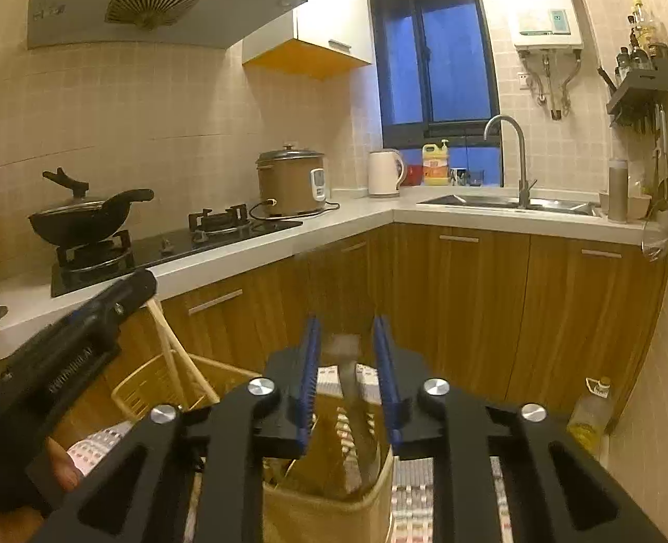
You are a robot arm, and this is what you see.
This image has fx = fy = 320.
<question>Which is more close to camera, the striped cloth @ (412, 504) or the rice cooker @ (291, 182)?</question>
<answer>striped cloth</answer>
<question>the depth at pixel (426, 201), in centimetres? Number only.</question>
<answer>133.5</answer>
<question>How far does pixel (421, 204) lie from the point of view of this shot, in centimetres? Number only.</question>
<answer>122.3</answer>
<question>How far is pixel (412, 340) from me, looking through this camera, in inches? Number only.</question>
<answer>50.9</answer>
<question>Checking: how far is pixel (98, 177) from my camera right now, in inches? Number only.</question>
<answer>33.7</answer>
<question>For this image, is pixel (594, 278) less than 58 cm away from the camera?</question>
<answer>Nope.</answer>
